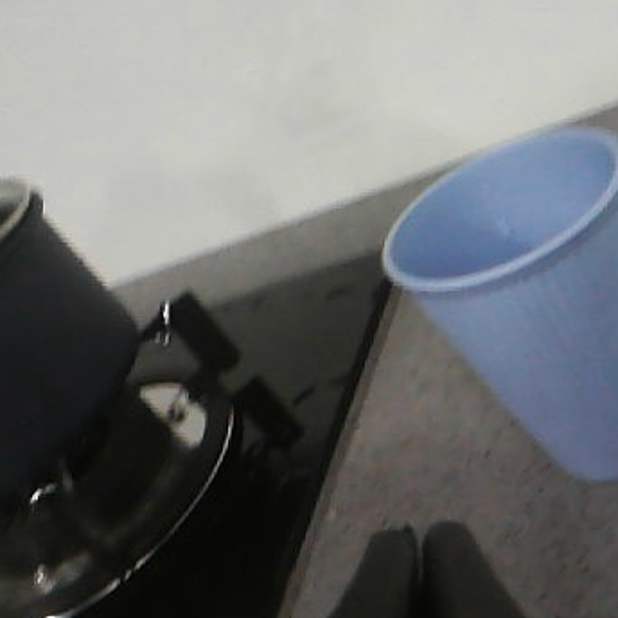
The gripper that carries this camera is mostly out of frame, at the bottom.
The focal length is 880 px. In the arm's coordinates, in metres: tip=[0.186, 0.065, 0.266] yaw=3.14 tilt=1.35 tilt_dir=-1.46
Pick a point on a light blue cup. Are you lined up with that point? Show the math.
Light blue cup: pixel (572, 309)
Spot straight below the gripper: below the picture
Offset right in the picture ≈ 0.019 m
Offset up in the picture ≈ 0.136 m
Picture right, in the arm's axes = (cos(yaw), sin(yaw)) = (cos(3.14), sin(3.14)) = (-1.000, 0.002)
Picture up, in the arm's axes = (-sin(yaw), cos(yaw)) = (-0.002, -1.000)
Move = offset right * picture right + offset up * picture up = 0.019 * (-1.000, 0.002) + 0.136 * (-0.002, -1.000) = (-0.019, -0.136) m
Goal = tip + move = (0.186, 0.065) + (-0.019, -0.136) = (0.167, -0.071) m
Distance to move = sqrt((-0.019)^2 + (-0.136)^2) = 0.137 m
Lined up (within 0.02 m)? 0.137 >= 0.02, so no
